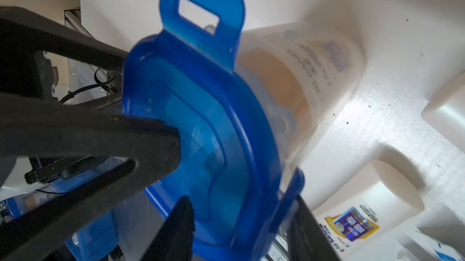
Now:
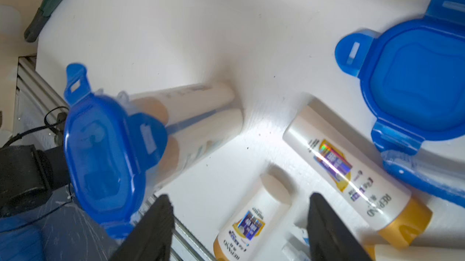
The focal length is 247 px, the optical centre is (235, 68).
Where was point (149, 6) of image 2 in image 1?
out of view
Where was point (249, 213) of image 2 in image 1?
[353, 210]
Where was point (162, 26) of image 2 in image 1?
out of view
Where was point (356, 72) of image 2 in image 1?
out of view
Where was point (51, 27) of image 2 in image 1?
out of view
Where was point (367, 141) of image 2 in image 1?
out of view
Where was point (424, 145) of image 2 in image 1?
out of view
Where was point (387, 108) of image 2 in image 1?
out of view
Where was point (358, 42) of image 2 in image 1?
out of view
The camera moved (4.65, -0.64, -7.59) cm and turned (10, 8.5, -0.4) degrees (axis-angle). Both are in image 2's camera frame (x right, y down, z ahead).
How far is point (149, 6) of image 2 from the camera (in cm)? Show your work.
In image 1: out of view, so can't triangulate
Estimated depth ~ 33.1 cm
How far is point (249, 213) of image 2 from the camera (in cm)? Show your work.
In image 1: (353, 210)
Lens distortion: small, but non-square pixels can throw off triangulation
Estimated depth ~ 25.2 cm
